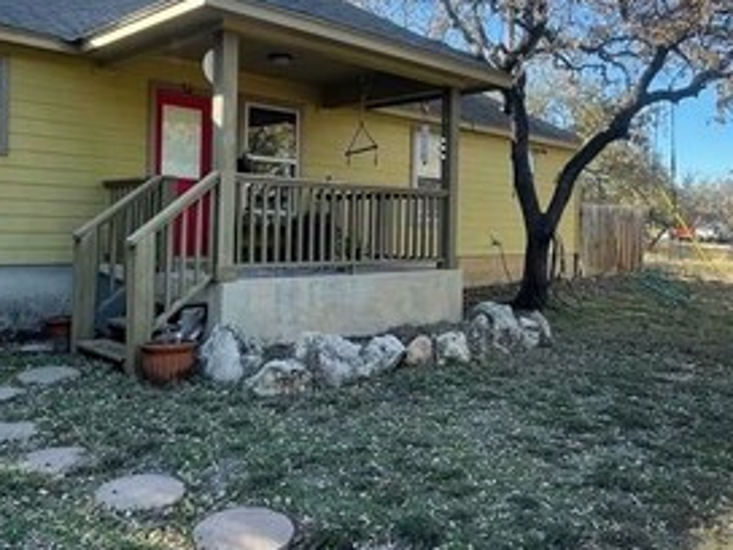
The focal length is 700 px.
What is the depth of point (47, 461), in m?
3.895
